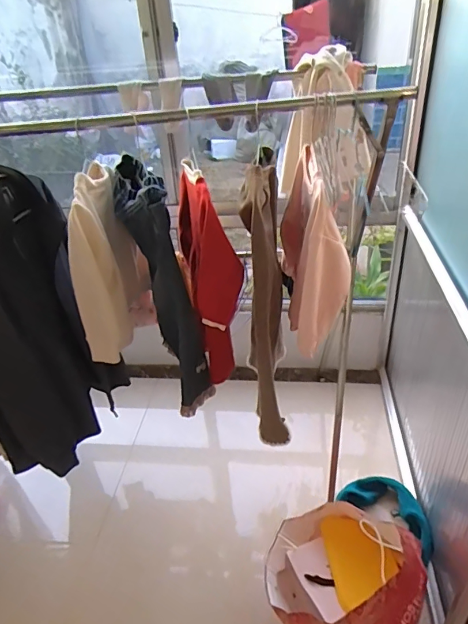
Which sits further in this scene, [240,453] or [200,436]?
[240,453]

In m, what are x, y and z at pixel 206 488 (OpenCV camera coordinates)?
(-0.147, 0.948, 2.431)

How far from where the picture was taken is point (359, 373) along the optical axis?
2.133m

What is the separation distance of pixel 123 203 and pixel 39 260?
0.273 metres

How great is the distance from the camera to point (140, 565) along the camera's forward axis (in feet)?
7.036

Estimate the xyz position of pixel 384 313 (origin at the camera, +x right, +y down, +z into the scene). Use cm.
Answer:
(64.1, 0.6, 192.8)

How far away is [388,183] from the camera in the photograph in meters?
1.704

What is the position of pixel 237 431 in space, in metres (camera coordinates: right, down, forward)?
(0.021, 0.678, 2.569)

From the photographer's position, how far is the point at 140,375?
2263 mm

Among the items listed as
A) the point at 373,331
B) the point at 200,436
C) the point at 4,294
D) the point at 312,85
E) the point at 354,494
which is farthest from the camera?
the point at 200,436

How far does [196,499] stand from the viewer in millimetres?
2390

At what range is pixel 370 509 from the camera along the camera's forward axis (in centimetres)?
153.2

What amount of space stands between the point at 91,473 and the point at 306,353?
1.302m

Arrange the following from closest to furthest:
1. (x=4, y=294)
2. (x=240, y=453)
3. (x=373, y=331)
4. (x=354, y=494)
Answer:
(x=4, y=294)
(x=354, y=494)
(x=373, y=331)
(x=240, y=453)

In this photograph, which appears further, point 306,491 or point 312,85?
point 306,491

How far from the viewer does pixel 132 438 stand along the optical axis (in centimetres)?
196.4

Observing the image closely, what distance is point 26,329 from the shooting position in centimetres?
115.8

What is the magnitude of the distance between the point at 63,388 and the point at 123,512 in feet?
3.249

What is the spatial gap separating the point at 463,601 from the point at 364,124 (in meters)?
1.118

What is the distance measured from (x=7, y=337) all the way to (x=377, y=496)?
1.274 meters

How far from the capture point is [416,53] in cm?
142.9

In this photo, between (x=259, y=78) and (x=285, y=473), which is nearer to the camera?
(x=259, y=78)

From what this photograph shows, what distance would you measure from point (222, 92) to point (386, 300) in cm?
109.2
